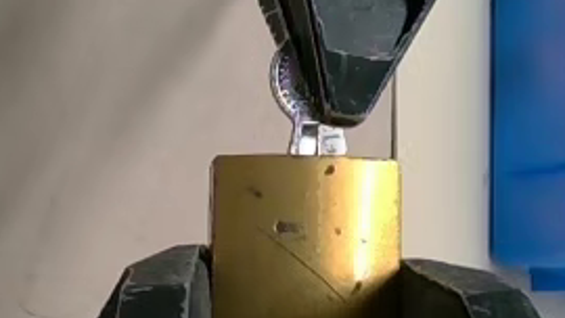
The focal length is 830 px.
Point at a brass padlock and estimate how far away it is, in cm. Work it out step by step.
Location: (306, 229)
Edge pixels: (212, 250), (398, 250)
Apparent size = 398 - 212 = 186 px
True size ≈ 2.4 cm
Depth = focal length · true size / apparent size = 830 · 2.4 / 186 = 10.7 cm
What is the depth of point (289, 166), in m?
0.10
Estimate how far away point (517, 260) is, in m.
0.41
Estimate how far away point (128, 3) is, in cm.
21.8
